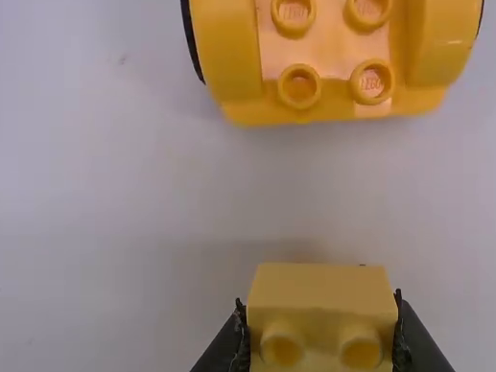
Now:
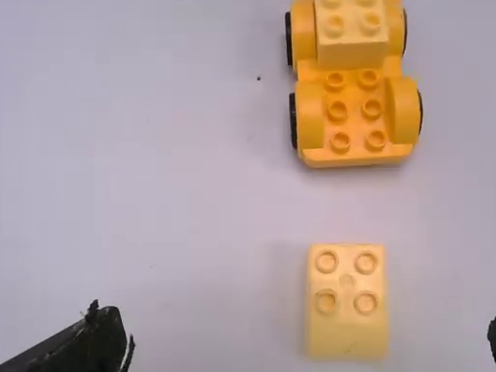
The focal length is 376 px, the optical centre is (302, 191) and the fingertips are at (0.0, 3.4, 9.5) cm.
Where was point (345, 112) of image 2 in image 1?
[309, 12]
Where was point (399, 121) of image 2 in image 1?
[428, 38]
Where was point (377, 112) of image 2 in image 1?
[379, 16]
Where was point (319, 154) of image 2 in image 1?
[253, 114]
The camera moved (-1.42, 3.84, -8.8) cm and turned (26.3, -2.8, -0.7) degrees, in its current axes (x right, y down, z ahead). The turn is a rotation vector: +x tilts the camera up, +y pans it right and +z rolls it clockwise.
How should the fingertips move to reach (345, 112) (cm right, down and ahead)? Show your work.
Match in image 1: (309, 12)
Lens distortion: small
Corrected for the turn = (309, 12) rotated by (-26.3, 2.8, 0.7) degrees = (327, 197)
Parallax in y = 197 - 112 = 85 px
Pixels from centre = 197 - 191 = 6 px
Depth = (focal length × move down - pixels from centre × move ahead) / parallax = (376 × 3.84 - 6 × (-8.8)) / 85 = (1443.84 - (-52.8)) / 85 = 1496.64 / 85 = 17.6 cm
Right of the camera = (x - centre x) × depth / focal length = (345 - 302) × 17.6 / 376 = 2.0 cm
Down from the camera = (y - centre y) × depth / focal length = (112 - 191) × 17.6 / 376 = -3.7 cm
Offset = (right, down, depth) - fingertips = (2.0, -3.7, 17.6) - (0.0, 3.4, 9.5) = (2.0, -7.1, 8.1) cm
Would closing now pinch that exact spot? no
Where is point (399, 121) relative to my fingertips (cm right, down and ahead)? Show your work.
Match in image 1: (428, 38)
Lens distortion: small
Corrected for the turn = (428, 38) rotated by (-26.3, 2.8, 0.7) degrees = (440, 219)
Parallax in y = 219 - 121 = 98 px
Pixels from centre = 219 - 191 = 28 px
Depth = (focal length × move down - pixels from centre × move ahead) / parallax = (376 × 3.84 - 28 × (-8.8)) / 98 = (1443.84 - (-246.4)) / 98 = 1690.24 / 98 = 17.2 cm
Right of the camera = (x - centre x) × depth / focal length = (399 - 302) × 17.2 / 376 = 4.4 cm
Down from the camera = (y - centre y) × depth / focal length = (121 - 191) × 17.2 / 376 = -3.2 cm
Offset = (right, down, depth) - fingertips = (4.4, -3.2, 17.2) - (0.0, 3.4, 9.5) = (4.4, -6.6, 7.7) cm
Would closing now pinch that exact spot? no
